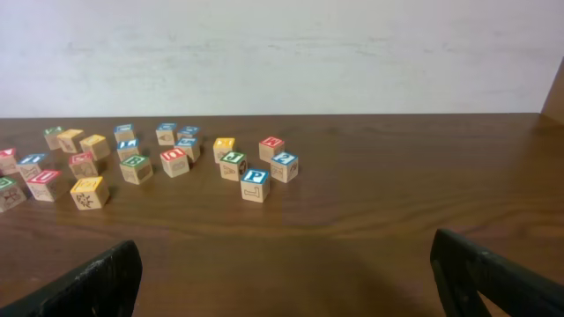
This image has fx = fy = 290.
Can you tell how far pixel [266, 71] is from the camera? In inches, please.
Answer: 22.6 inches
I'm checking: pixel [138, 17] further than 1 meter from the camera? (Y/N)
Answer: N
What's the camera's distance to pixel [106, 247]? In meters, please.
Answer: 0.313 meters
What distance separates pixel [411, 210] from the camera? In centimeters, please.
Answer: 35.7 centimeters
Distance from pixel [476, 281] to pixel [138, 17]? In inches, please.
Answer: 24.5 inches
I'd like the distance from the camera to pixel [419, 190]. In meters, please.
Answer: 0.392 meters
